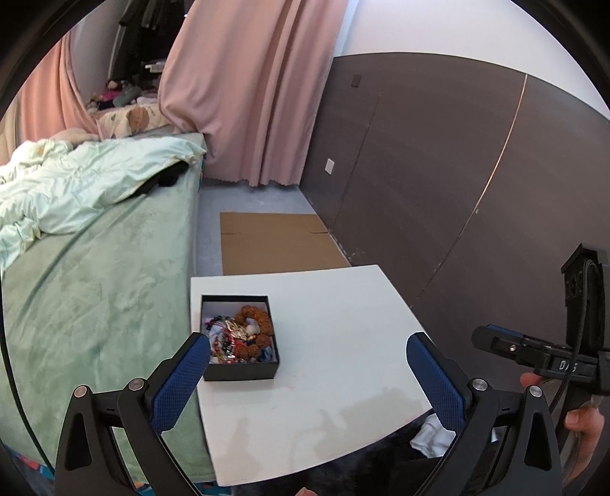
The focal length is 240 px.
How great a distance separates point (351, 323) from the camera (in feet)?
1.41

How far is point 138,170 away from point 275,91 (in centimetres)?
112.0

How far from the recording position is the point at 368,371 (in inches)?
14.05

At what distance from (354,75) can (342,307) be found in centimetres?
142.8

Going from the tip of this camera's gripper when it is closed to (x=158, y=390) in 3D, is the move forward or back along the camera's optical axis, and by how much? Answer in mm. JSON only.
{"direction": "back", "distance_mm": 68}

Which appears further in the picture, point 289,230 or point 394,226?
point 289,230

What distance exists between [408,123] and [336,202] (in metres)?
0.69

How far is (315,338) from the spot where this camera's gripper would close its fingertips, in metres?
0.27

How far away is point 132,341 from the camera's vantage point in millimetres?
284

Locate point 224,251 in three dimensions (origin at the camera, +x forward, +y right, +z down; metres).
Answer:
(1.156, -0.424, -0.073)

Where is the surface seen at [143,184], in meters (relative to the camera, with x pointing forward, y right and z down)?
(0.585, -0.523, -0.257)

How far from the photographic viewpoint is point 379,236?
1.08 meters

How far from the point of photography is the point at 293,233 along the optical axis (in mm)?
1413

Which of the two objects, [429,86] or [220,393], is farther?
[429,86]

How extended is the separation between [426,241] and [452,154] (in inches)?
14.00

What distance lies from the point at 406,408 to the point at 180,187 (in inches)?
34.12

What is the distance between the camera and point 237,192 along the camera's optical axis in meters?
1.67

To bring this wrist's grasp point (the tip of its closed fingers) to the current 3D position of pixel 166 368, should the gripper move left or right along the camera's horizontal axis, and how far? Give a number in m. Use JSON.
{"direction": "left", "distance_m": 0.056}

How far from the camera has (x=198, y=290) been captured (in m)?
0.40

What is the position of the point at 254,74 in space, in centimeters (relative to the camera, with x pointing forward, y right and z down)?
(111.2, -33.6, -122.4)

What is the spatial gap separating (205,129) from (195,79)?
37.9 centimetres

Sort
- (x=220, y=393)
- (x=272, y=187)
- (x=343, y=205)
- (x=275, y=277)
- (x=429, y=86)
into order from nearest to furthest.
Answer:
(x=220, y=393) < (x=275, y=277) < (x=429, y=86) < (x=343, y=205) < (x=272, y=187)

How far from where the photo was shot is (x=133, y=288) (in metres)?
0.35

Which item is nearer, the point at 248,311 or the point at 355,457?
the point at 248,311

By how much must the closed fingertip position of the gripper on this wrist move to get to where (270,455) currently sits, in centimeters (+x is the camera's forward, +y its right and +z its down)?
(9.4, -4.6, 20.7)

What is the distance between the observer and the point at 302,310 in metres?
0.43

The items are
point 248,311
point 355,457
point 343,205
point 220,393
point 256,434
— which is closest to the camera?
point 256,434
